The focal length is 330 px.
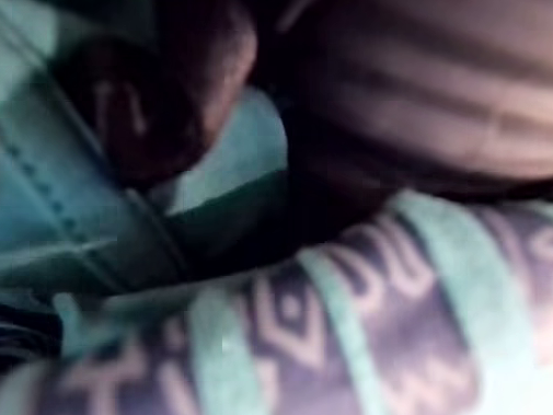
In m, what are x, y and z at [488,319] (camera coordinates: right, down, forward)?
(0.053, 0.028, 0.083)

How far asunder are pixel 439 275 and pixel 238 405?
7.0cm

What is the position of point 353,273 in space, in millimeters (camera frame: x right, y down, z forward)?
(20, 18, 87)

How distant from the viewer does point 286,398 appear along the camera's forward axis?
72mm

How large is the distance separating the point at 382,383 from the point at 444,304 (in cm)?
2.6

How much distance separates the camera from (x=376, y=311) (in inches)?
3.30

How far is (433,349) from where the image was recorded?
0.080 metres

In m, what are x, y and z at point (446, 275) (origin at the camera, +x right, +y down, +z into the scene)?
(0.045, 0.018, 0.088)

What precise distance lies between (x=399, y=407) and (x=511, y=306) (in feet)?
0.129

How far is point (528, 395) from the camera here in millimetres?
86

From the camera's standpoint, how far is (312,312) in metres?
0.083

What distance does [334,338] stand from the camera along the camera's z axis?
0.080 metres

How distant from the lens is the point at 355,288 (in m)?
0.085

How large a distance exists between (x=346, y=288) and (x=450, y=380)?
0.107 feet

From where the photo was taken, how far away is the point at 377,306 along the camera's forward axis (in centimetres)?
8.4

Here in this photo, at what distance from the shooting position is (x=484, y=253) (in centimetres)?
9.1
